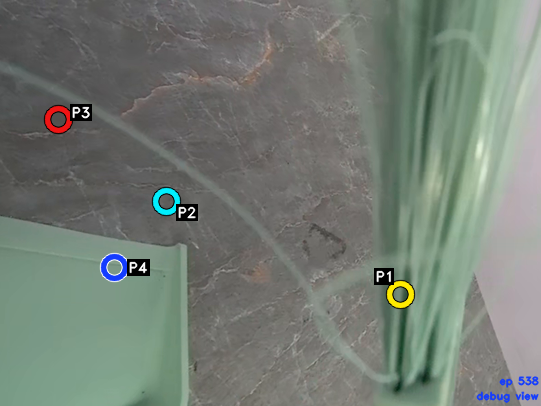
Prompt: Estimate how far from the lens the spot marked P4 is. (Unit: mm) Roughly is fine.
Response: The distance from the camera to the spot marked P4 is 309 mm.

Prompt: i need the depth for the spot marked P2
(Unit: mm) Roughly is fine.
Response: The distance between the lens and the spot marked P2 is 344 mm.

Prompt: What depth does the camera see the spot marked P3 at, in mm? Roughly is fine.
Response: The distance between the lens and the spot marked P3 is 326 mm.

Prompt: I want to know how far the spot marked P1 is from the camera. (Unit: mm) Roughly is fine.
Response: The camera is separated from the spot marked P1 by 74 mm.

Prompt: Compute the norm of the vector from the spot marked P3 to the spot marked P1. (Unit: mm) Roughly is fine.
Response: As the crow flies, the spot marked P3 to the spot marked P1 is 294 mm.

